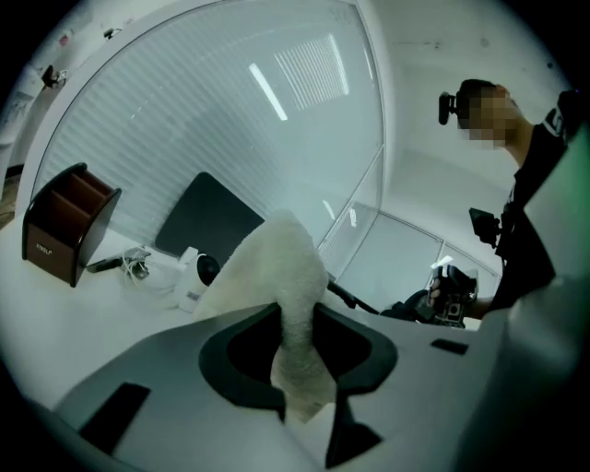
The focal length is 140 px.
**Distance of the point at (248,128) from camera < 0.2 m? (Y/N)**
N.

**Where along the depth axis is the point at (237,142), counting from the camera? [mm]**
Close to 334 mm.

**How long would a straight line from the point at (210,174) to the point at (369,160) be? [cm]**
It comes to 118.9 cm.

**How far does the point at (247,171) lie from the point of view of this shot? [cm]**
Roughly 39.8 cm.

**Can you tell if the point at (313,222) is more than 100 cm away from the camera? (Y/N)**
N.

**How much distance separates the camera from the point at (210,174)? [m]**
That's 0.301 m.

